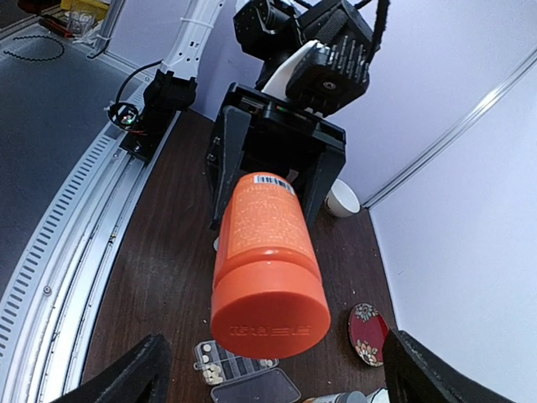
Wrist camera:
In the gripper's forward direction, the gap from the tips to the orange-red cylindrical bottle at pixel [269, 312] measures 1.7 cm.
